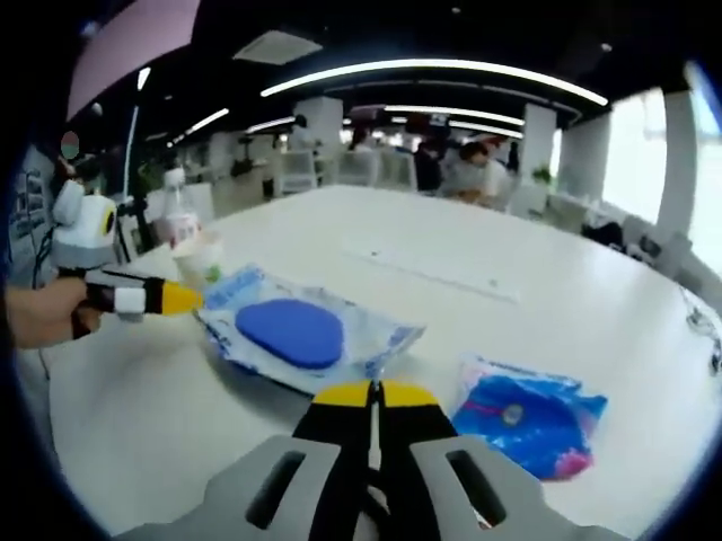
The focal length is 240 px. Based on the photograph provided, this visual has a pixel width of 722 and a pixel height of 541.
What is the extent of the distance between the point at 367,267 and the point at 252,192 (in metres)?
5.239

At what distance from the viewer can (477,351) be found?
0.704ft

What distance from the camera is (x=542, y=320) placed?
0.249 meters

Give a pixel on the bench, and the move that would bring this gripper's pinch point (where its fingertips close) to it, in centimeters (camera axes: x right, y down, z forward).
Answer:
[543,283], offset (27.9, -4.0, 20.3)

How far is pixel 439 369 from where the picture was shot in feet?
0.645

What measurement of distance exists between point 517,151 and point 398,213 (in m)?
5.422

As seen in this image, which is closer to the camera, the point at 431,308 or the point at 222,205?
the point at 431,308

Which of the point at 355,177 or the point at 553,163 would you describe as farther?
the point at 553,163

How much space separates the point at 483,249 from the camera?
0.437m

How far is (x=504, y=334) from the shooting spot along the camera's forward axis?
9.18 inches

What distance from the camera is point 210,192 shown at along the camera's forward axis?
1.551 metres

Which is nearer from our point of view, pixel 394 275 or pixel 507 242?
pixel 394 275

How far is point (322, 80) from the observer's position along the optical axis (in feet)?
12.698

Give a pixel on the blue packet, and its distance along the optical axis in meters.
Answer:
(304, 334), 0.186 meters

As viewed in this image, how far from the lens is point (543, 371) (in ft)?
0.595

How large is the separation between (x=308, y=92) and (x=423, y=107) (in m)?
2.760

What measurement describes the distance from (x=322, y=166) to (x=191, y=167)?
3.976 metres

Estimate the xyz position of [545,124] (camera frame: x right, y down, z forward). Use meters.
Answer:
(3.816, -3.311, 3.420)

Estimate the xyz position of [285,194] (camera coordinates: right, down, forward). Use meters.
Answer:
(-1.090, -1.018, 2.774)
